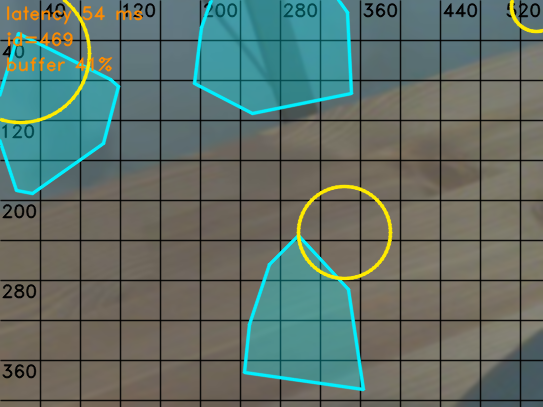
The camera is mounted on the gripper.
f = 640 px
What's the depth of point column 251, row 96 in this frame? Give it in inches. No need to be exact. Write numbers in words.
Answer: thirty-three inches
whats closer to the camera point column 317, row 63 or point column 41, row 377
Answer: point column 41, row 377
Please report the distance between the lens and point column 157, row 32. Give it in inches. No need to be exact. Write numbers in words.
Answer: twenty-eight inches
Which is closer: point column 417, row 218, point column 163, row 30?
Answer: point column 417, row 218
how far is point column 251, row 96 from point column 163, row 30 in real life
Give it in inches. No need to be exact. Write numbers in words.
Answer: seven inches
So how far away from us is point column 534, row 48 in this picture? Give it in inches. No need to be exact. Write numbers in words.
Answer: seventeen inches
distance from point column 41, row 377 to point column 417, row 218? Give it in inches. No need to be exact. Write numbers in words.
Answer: nine inches
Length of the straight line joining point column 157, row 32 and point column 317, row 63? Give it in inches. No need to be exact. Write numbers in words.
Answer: nine inches
